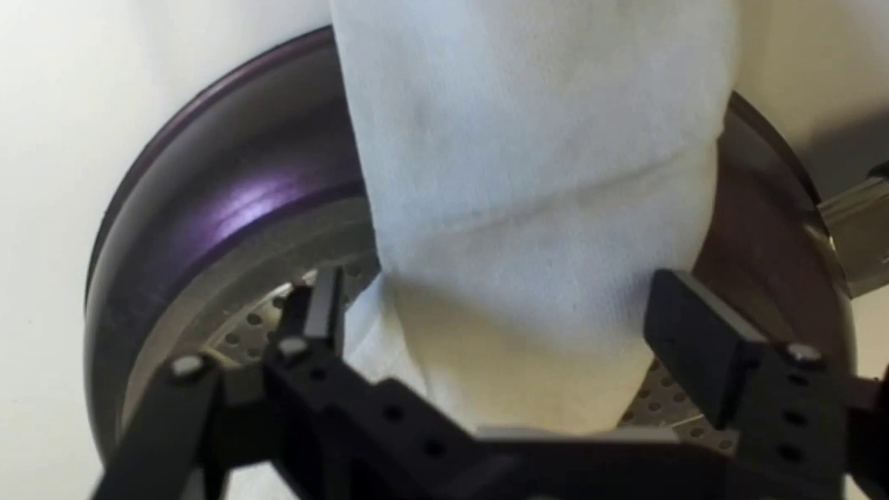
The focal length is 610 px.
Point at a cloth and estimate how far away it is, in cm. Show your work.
Location: (536, 39)
Opposite edges: (365, 179), (714, 179)
Size in pixels = 714 - 365 = 349 px
True size ~ 9.3 cm
Depth = focal length * true size / size in pixels = 610 * 9.3 / 349 = 16.3 cm
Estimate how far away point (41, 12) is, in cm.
22.0
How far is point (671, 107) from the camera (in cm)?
15.7
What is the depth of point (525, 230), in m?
0.164
